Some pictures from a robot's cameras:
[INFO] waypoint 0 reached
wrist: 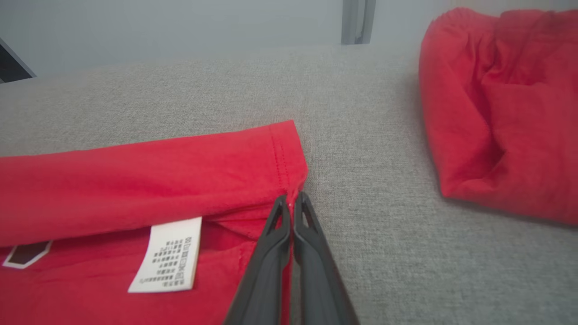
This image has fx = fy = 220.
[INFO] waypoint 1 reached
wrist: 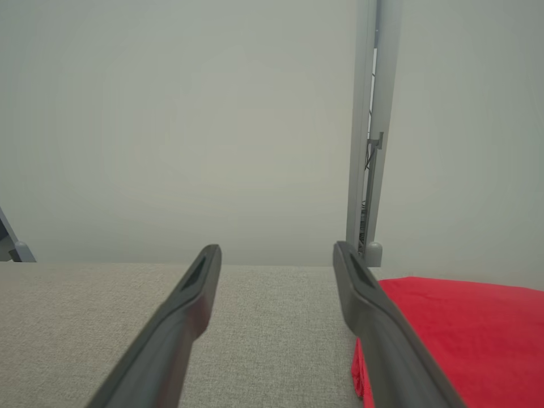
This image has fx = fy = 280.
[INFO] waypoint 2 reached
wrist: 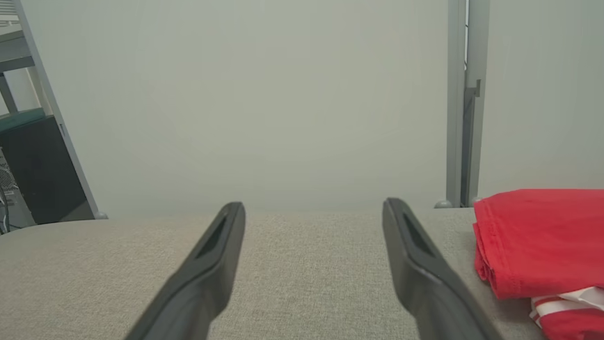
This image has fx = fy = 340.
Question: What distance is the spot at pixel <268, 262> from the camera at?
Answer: 41.2 cm.

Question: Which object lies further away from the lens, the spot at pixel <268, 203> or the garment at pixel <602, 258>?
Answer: The spot at pixel <268, 203>.

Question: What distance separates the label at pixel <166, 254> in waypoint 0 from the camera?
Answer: 10.2 cm.

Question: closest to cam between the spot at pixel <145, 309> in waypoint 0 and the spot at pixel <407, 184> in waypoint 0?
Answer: The spot at pixel <145, 309> in waypoint 0.

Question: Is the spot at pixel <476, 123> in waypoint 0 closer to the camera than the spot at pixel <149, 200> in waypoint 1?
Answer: Yes.

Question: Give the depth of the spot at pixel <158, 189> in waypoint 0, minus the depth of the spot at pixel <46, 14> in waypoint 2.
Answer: -68.9 cm.

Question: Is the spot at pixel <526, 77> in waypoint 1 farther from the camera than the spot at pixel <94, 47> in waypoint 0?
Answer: No.

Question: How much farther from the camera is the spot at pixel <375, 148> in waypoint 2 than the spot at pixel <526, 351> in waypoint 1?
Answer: 55.3 cm.

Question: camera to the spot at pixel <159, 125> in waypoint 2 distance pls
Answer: 85.5 cm.

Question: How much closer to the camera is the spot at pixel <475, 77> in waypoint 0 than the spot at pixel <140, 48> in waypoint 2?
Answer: 64.7 cm.

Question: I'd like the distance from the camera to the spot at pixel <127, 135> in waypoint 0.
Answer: 19.0 cm.

